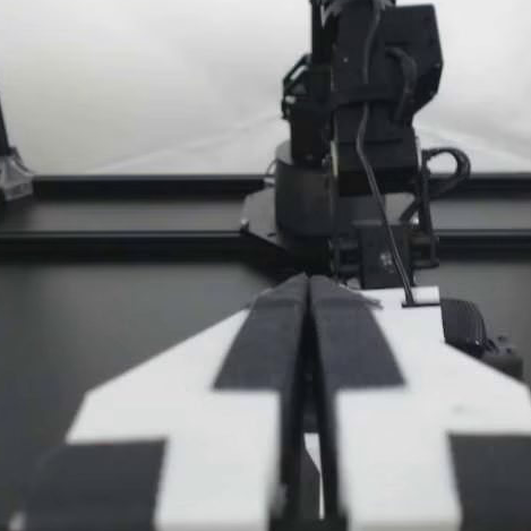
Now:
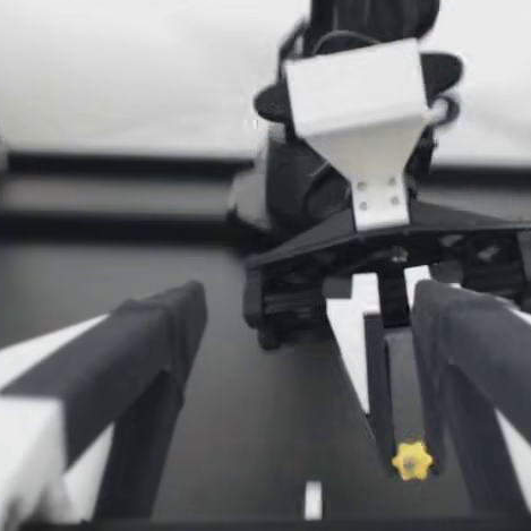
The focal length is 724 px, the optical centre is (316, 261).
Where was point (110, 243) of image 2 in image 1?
[133, 263]
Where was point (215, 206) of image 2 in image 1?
[229, 223]
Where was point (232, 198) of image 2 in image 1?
[244, 216]
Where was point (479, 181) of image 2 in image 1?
[476, 190]
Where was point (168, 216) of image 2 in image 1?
[185, 235]
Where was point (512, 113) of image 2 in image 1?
[506, 124]
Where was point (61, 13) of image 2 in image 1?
[78, 46]
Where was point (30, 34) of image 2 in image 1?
[49, 67]
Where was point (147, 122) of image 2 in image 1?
[161, 145]
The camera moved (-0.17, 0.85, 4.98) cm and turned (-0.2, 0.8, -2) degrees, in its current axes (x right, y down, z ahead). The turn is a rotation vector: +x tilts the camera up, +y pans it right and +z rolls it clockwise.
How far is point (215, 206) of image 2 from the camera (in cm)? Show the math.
In image 1: (229, 223)
Lens distortion: small
Without the rotation = (229, 223) rotated by (0.2, -0.8, 2) degrees = (220, 217)
Shift in y = 217 − 206 = 11 px
Pixels from centre = 217 − 261 = -44 px
Depth = (focal length × move down − pixels from centre × move ahead) / shift = (724 × 0.85 − (-44) × 4.98) / 11 = (615.4 − (-219.12)) / 11 = 834.52 / 11 = 75.9 cm
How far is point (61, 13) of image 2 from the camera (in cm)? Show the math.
In image 1: (78, 46)
Lens distortion: small
Without the rotation = (78, 46) rotated by (0.2, -0.8, 2) degrees = (74, 34)
Shift in y = 34 − 13 = 21 px
Pixels from centre = 34 − 261 = -227 px
Depth = (focal length × move down − pixels from centre × move ahead) / shift = (724 × 0.85 − (-227) × 4.98) / 21 = (615.4 − (-1130.46)) / 21 = 1745.86 / 21 = 83.1 cm
